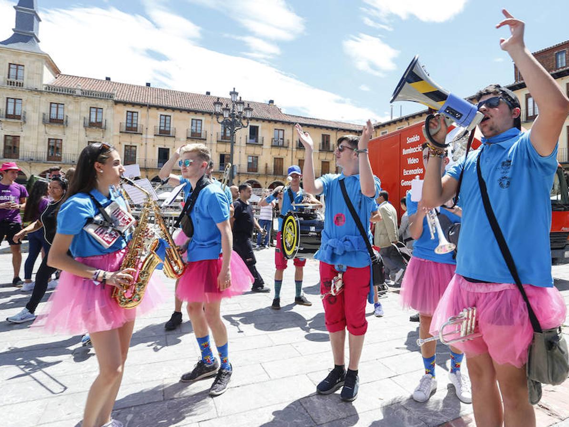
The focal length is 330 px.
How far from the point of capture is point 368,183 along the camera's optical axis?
2.68m

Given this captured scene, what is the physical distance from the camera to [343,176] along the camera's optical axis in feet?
9.96

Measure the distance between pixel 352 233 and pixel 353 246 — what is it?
0.14 m

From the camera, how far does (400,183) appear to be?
7857 mm

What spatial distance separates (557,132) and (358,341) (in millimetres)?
2051

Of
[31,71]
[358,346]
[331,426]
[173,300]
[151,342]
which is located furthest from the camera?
[31,71]

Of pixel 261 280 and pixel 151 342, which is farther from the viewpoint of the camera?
pixel 261 280

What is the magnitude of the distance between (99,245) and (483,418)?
2454 mm

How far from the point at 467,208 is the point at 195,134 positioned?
1455 inches

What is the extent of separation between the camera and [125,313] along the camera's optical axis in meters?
2.26

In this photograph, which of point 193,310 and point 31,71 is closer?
point 193,310

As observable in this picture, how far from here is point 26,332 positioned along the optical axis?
13.5ft

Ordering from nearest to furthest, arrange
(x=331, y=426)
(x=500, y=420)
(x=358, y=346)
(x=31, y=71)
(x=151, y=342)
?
(x=500, y=420) → (x=331, y=426) → (x=358, y=346) → (x=151, y=342) → (x=31, y=71)

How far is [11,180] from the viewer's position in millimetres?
6333

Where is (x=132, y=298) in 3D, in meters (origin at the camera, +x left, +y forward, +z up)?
(1.00, 2.24, -0.56)

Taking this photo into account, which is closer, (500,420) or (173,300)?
(500,420)

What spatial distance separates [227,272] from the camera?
9.27 ft

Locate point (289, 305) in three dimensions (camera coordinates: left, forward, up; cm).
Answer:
(-8, 541, -149)

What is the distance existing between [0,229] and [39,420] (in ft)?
16.4

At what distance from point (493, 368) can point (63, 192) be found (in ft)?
19.7

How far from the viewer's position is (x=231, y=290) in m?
2.97

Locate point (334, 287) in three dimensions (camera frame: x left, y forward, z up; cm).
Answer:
(-42, 281, -63)

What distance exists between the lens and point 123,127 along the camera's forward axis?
112 feet
